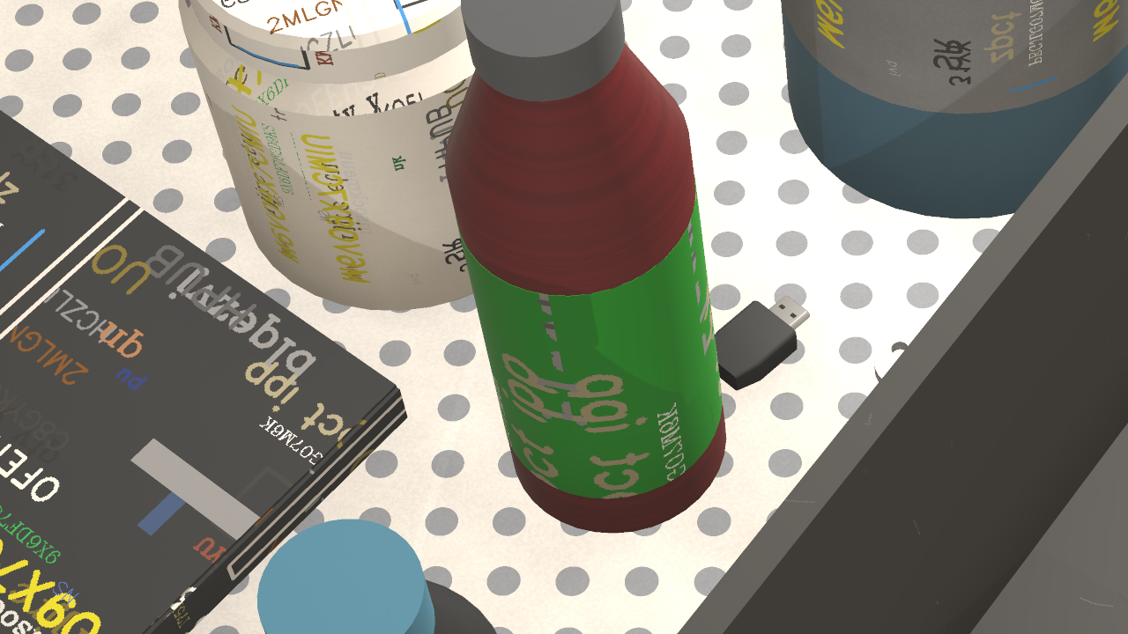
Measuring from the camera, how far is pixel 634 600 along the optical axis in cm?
66.6

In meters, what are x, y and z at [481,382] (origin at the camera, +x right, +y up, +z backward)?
(-0.019, -0.015, -0.705)

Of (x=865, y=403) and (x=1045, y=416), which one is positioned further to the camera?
(x=1045, y=416)

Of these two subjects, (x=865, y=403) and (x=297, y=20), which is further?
(x=297, y=20)

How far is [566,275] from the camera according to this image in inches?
23.48

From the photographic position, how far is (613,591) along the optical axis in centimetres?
66.8

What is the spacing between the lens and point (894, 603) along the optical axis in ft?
1.952

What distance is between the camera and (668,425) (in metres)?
0.649

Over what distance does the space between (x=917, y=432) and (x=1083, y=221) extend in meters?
0.058

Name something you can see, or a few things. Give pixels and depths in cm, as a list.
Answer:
- plug (758, 341): 69.4 cm

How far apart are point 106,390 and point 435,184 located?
0.308 ft

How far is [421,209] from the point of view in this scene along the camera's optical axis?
0.682 m

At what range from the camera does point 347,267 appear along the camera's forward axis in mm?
701

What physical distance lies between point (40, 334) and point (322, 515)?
0.275ft

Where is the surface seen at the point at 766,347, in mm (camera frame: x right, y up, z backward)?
(47, -7, -692)

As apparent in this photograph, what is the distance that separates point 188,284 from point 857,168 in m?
0.162

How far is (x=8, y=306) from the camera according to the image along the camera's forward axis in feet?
2.354

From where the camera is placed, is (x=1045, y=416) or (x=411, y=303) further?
(x=411, y=303)
